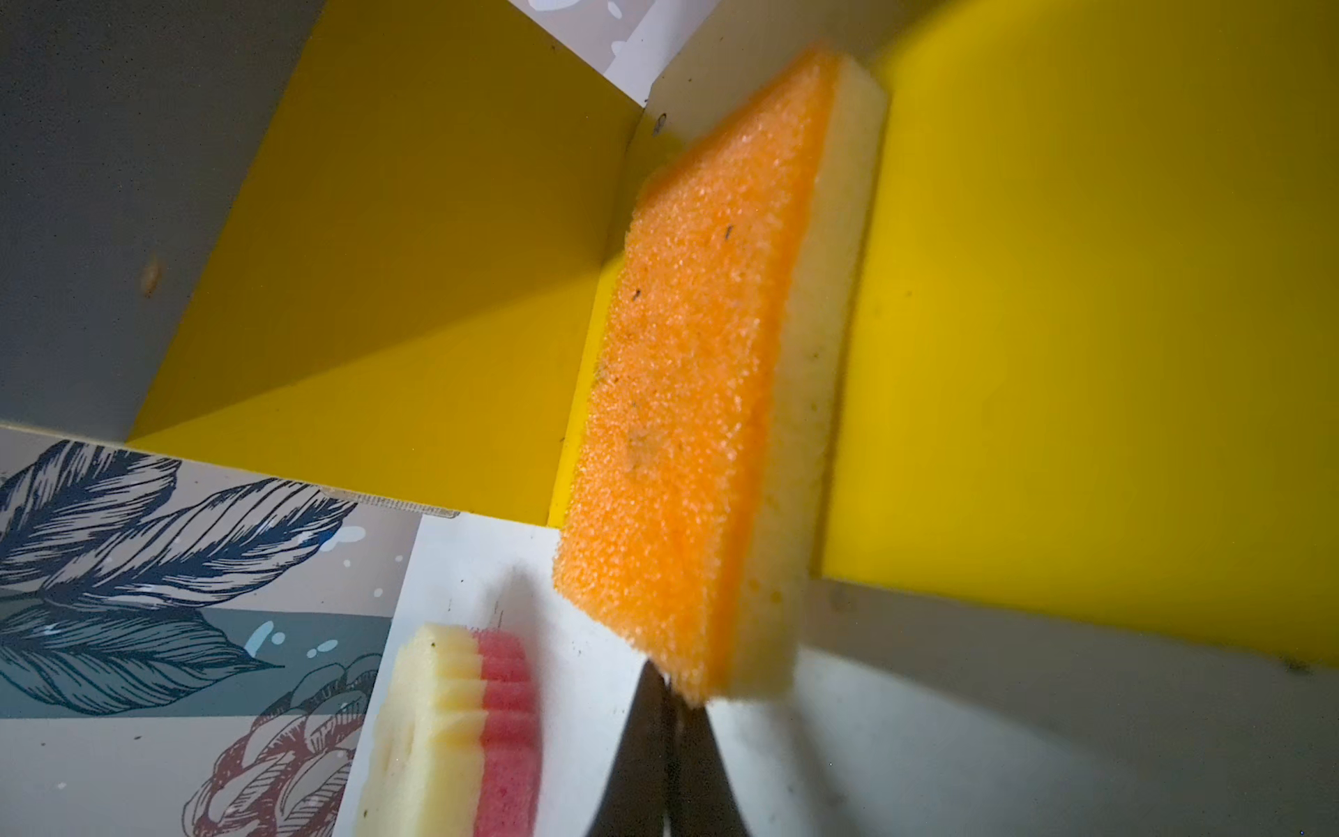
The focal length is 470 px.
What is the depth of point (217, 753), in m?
0.415
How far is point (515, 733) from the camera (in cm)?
16.7
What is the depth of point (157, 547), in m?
0.407
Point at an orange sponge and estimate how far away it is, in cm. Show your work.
Location: (690, 527)
Endpoints: (664, 671), (766, 88)
Size in the image = √((766 - 664)² + (671 - 88)²) = 592 px
True size ≈ 11.4 cm
Distance from the camera = focal length · true size / size in the image = 470 · 11.4 / 592 = 9.1 cm
